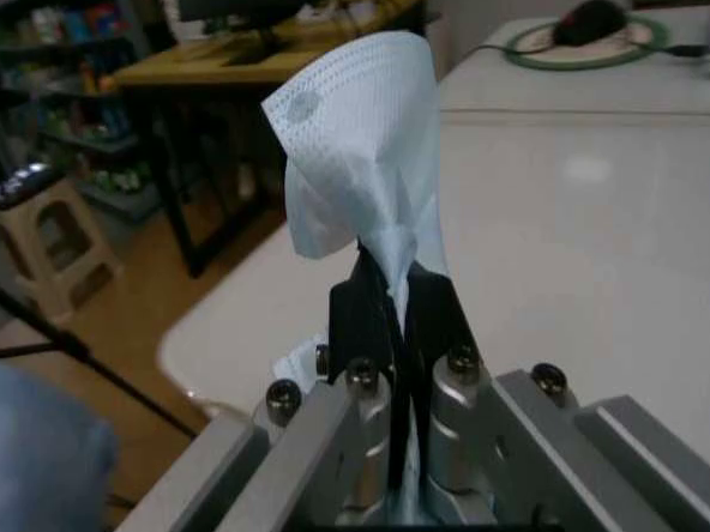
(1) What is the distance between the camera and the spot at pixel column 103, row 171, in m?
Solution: About 2.479 m
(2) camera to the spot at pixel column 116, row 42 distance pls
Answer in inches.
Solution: About 85.8 in
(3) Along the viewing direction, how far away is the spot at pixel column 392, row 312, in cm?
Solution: About 11.4 cm
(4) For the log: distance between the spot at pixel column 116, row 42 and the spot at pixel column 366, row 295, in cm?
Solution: About 267.2 cm
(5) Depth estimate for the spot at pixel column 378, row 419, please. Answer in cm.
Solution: About 9.0 cm
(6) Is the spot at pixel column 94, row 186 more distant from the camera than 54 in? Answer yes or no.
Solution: Yes
